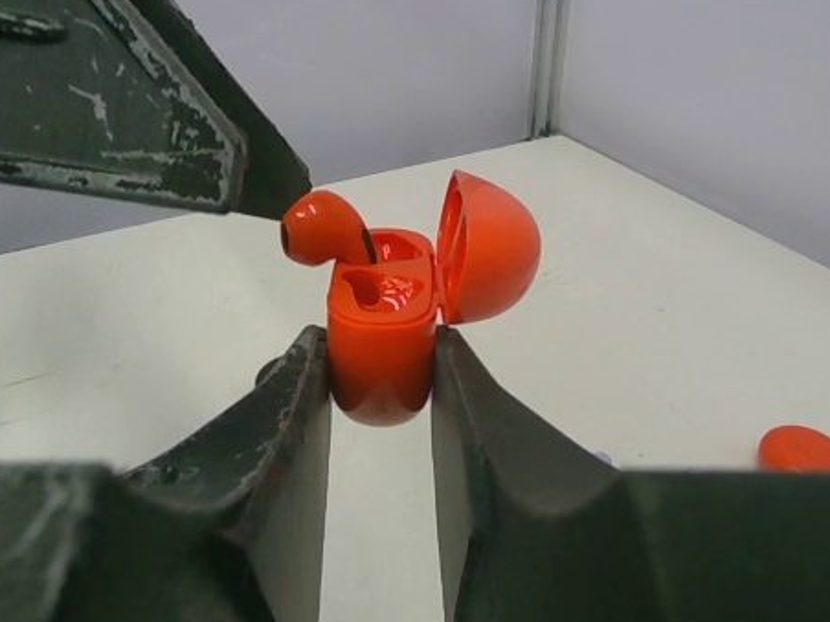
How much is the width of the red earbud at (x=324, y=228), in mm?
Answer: 16 mm
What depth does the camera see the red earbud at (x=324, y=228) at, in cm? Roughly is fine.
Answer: 14 cm
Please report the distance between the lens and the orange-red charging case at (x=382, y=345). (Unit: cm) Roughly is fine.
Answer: 12 cm
